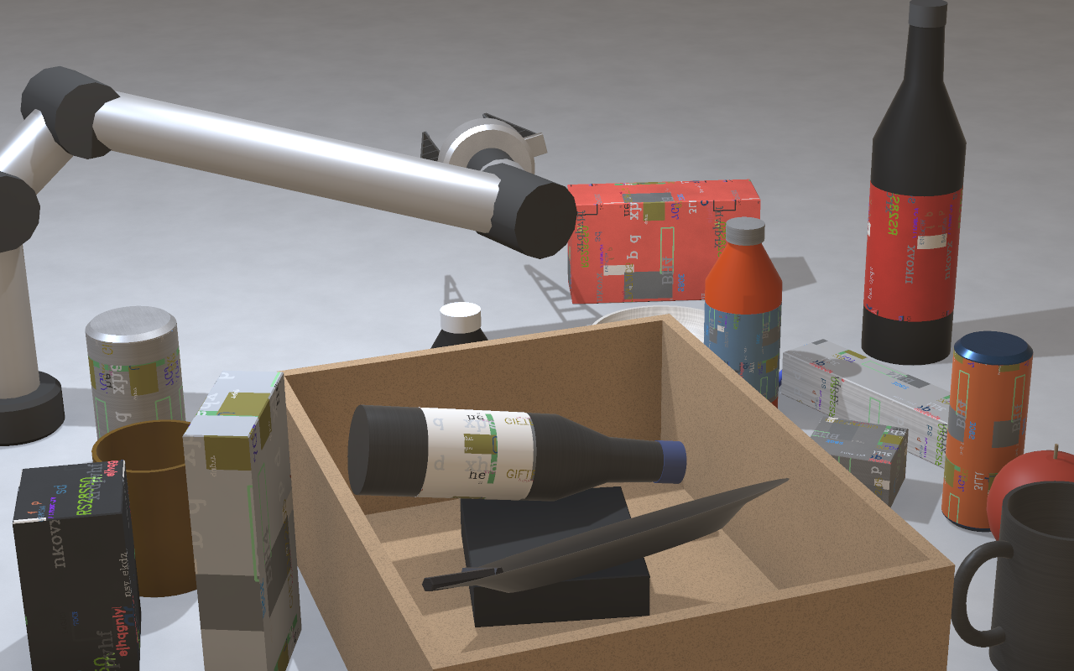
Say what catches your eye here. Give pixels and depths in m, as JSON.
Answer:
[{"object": "bottle", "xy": [746, 307], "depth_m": 1.455}, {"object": "box", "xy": [78, 568], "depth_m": 1.137}]

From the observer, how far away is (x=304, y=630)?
1.217 metres

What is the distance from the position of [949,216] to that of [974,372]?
303 millimetres

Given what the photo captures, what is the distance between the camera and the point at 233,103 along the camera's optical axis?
7.854 ft

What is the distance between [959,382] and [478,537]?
1.133 feet

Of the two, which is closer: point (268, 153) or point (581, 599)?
point (581, 599)

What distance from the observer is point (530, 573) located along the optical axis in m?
1.069

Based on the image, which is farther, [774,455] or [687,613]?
[774,455]

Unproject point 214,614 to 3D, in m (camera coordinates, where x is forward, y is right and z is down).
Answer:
(1.110, -0.189, 0.164)

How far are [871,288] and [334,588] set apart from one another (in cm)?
61.8

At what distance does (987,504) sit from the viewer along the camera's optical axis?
1.283 meters

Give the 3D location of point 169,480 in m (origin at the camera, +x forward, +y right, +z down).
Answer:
(1.229, -0.238, 0.094)

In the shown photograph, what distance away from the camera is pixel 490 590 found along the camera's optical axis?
3.943 ft

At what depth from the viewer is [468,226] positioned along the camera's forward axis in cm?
143.8

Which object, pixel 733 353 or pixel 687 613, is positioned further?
pixel 733 353

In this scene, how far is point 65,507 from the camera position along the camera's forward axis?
1.136 meters

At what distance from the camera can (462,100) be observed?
7.854 ft

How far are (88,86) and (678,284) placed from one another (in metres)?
0.579
